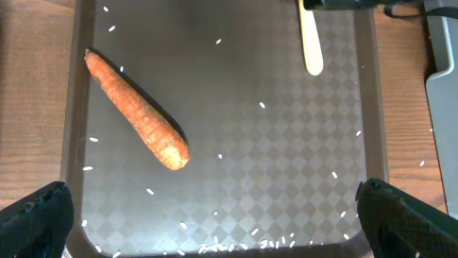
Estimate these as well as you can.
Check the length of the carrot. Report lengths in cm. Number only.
12.9

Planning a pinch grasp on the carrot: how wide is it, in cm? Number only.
2.1

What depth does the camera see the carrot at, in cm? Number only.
24.9

